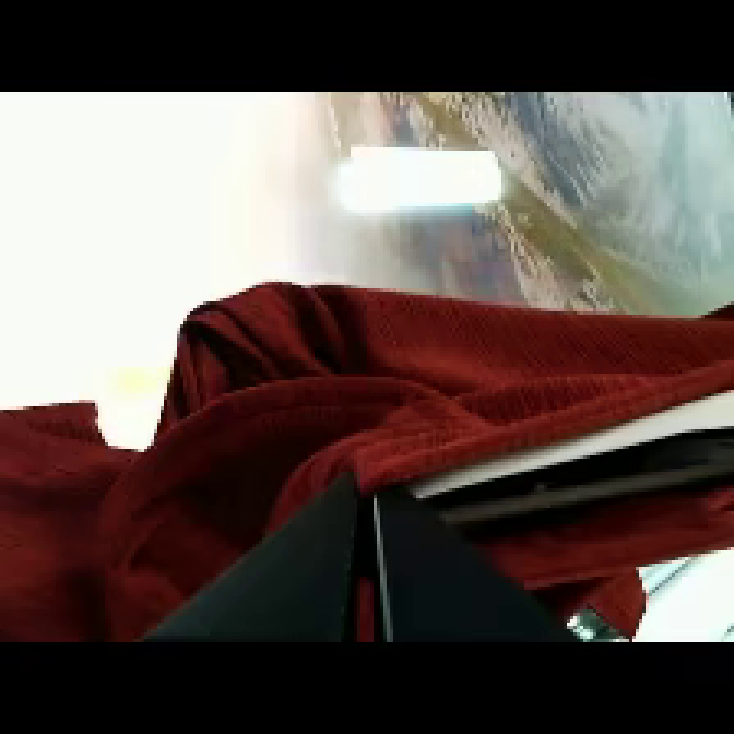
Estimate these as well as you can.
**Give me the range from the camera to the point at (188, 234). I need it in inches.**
17.3 inches.

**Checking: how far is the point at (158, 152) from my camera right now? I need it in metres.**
0.436 metres.

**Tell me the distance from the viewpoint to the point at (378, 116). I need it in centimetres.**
56.3 centimetres.

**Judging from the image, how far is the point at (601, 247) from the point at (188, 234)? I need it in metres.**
0.455 metres.

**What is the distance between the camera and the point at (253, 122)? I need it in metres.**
0.486 metres.

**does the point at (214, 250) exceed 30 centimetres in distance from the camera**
Yes.

